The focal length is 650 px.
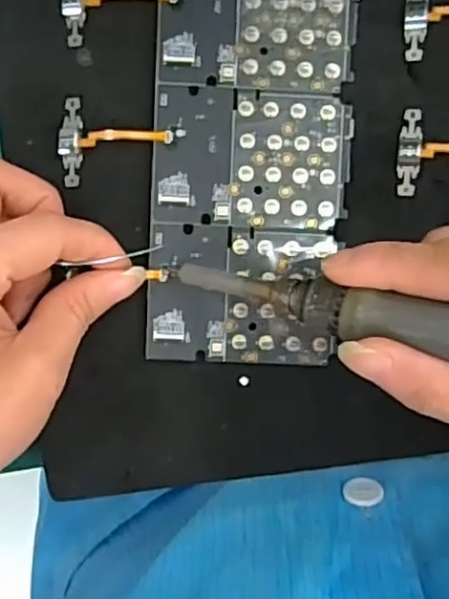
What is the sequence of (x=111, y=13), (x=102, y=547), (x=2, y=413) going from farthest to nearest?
(x=102, y=547), (x=111, y=13), (x=2, y=413)

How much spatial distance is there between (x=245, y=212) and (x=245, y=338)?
2.04 inches

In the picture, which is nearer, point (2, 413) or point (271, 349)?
point (2, 413)

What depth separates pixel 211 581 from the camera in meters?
0.290

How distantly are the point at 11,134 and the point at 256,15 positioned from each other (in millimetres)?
110

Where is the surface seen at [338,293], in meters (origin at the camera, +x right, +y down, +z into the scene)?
(0.037, -0.002, 0.215)

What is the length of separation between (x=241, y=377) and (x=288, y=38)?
140mm

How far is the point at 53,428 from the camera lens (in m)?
0.273

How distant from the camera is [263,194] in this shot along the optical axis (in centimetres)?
26.9

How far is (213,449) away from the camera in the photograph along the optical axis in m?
0.282

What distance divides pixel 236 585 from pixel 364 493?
0.086 meters

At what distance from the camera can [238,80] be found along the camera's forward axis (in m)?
0.267

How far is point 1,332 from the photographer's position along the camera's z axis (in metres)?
0.222

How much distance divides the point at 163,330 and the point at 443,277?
117 mm

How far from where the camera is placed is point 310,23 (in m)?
0.268

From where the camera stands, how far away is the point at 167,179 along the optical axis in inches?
10.47

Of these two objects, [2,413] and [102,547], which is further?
[102,547]

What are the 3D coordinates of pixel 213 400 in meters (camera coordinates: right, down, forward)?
(-0.005, 0.043, 0.278)

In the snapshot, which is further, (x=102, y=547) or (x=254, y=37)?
(x=102, y=547)

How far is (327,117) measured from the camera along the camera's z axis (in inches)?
10.61

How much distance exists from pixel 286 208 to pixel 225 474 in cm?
11.7

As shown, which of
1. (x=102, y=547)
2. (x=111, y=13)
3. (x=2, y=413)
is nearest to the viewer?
(x=2, y=413)

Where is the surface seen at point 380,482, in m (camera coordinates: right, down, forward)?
(0.080, 0.094, 0.336)
